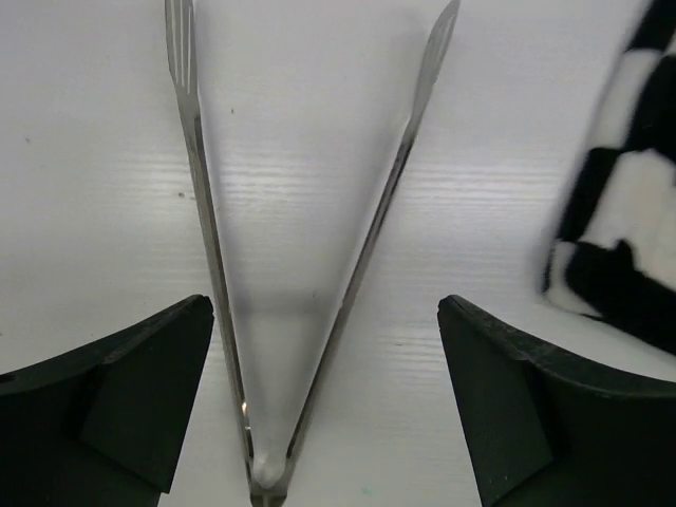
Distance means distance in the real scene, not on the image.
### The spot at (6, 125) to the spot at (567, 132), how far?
Roughly 11.8 in.

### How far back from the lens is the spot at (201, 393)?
Estimated at 8.9 in.

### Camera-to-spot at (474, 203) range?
About 9.0 in from the camera.

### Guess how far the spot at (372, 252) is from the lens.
The camera is 8.9 in from the spot at (372, 252).

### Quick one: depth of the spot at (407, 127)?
Around 8.8 in.

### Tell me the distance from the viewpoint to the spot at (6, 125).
8.2 in.

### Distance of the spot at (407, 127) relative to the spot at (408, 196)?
~1.5 in

